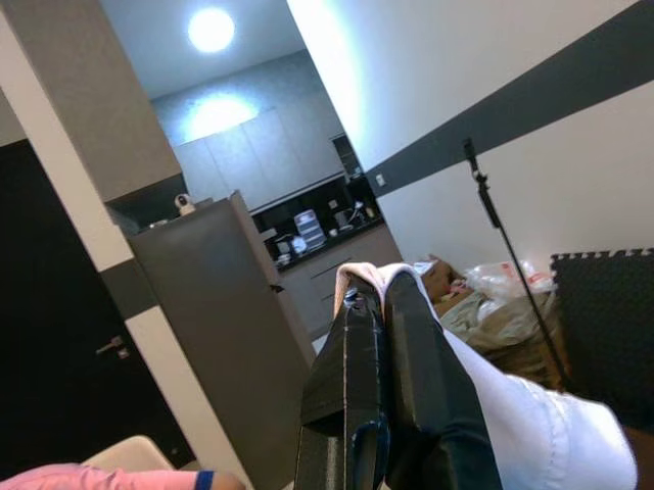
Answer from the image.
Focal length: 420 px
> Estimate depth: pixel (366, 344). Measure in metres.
0.073 m.
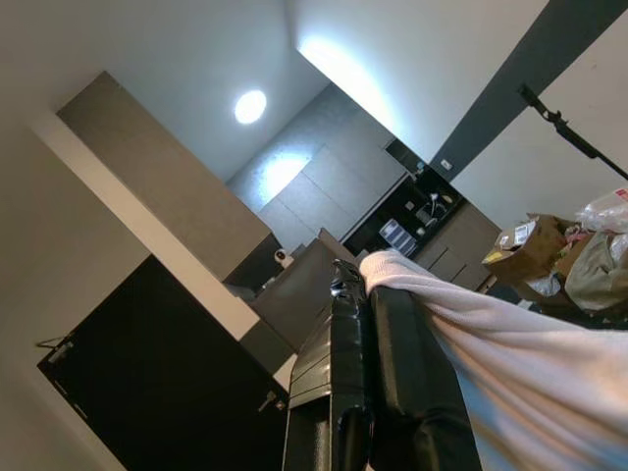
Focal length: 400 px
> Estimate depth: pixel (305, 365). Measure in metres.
0.077 m.
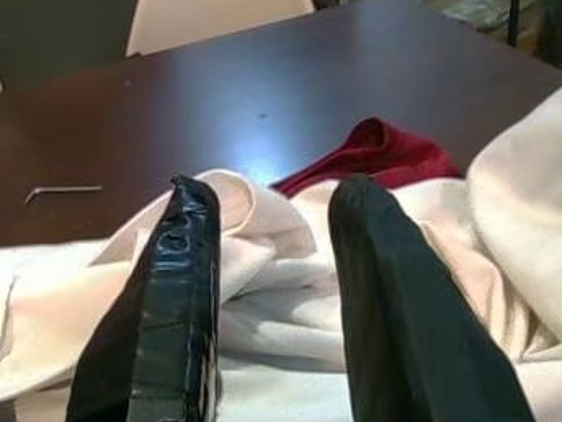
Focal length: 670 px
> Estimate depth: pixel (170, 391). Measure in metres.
0.066 m.
